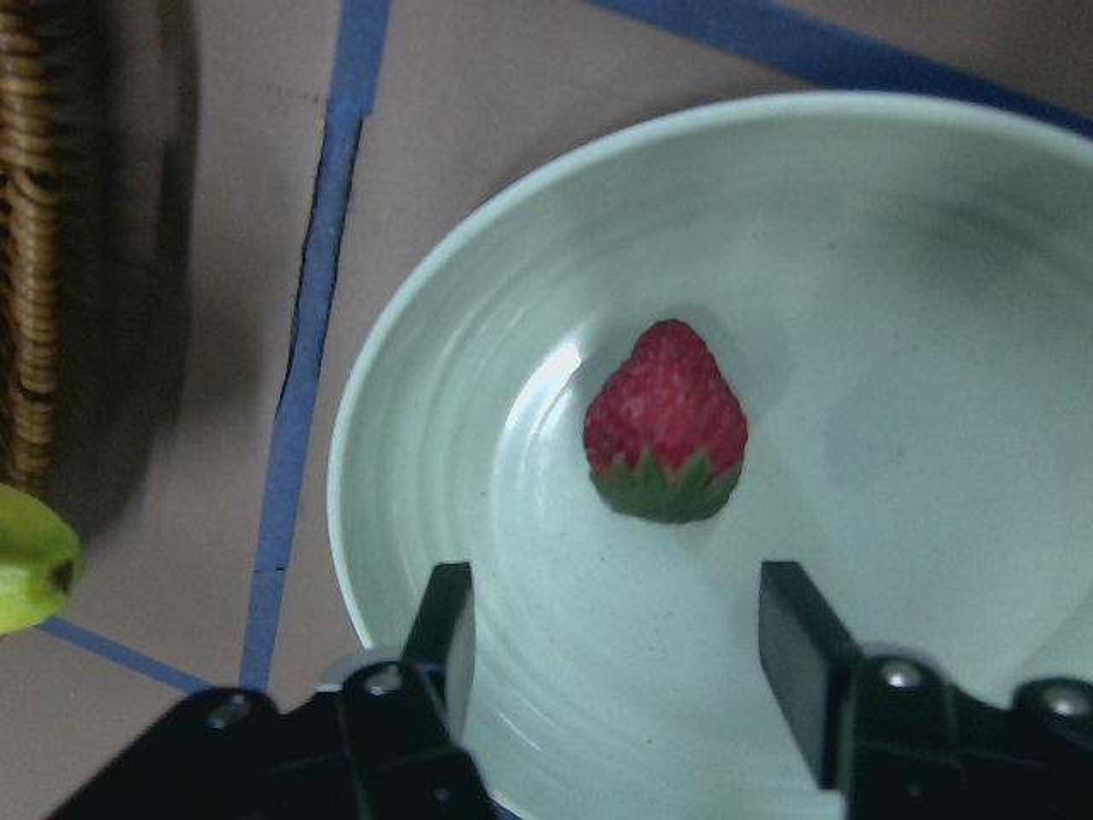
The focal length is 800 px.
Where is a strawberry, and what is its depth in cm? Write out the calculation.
Location: (666, 426)
Endpoints: (605, 382), (736, 481)
Size in pixels = √((736 − 605)² + (481 − 382)²) = 164 px
True size ≈ 3.5 cm
Depth = focal length × true size ÷ size in pixels = 800 × 3.5 ÷ 164 = 17.1 cm
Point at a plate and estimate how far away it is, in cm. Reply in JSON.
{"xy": [875, 257], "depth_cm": 14.3}
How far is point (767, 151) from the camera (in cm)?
12.9
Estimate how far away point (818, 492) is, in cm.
17.2
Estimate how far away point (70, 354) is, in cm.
21.1
